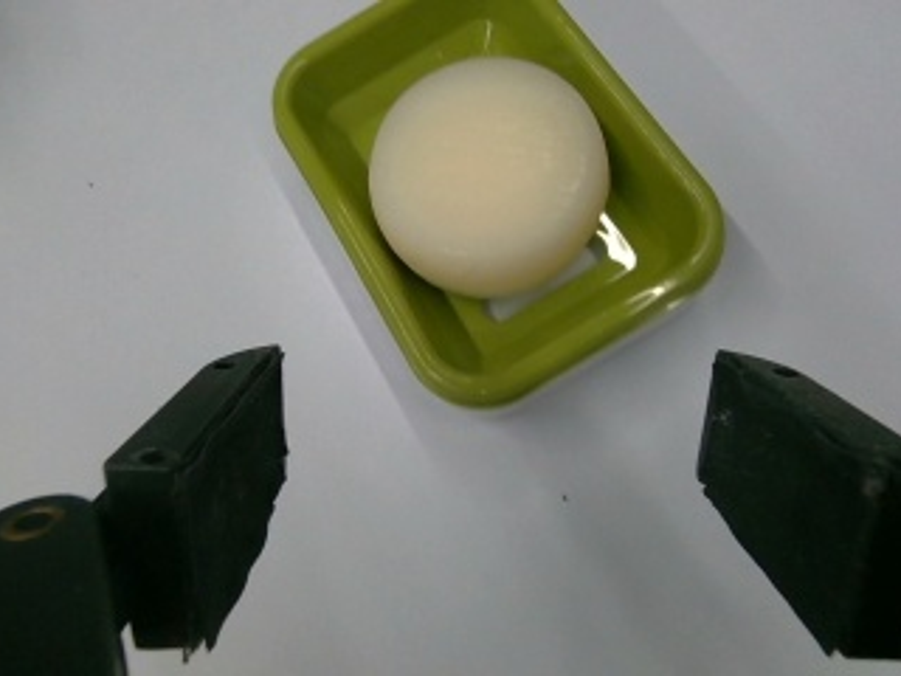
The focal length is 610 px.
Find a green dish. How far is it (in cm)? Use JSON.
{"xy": [609, 308], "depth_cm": 15.9}
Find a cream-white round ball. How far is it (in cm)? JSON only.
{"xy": [488, 153], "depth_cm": 16.3}
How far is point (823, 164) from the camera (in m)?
0.192
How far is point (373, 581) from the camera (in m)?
0.185
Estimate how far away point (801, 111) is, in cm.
19.7
